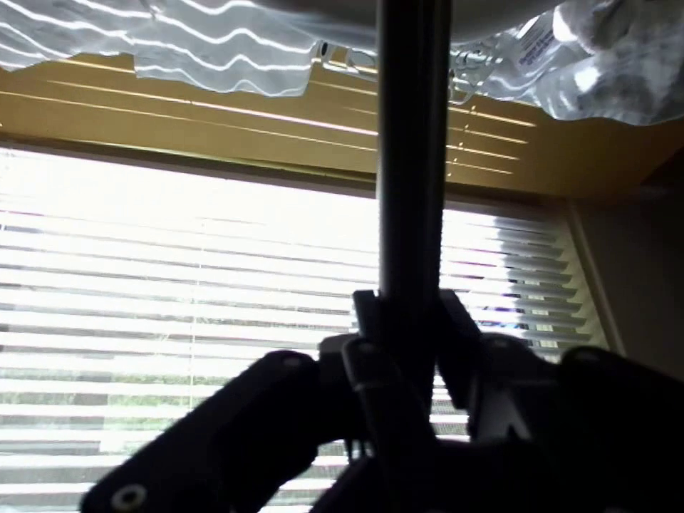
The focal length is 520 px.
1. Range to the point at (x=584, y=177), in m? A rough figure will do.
approx. 0.70m
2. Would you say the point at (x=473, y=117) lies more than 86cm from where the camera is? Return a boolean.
false
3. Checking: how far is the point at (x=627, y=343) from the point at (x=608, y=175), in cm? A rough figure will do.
approx. 22cm
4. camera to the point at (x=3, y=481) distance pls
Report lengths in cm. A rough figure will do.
approx. 44cm
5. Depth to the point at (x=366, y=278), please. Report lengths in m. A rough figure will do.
approx. 0.66m
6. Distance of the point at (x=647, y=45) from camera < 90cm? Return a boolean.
true
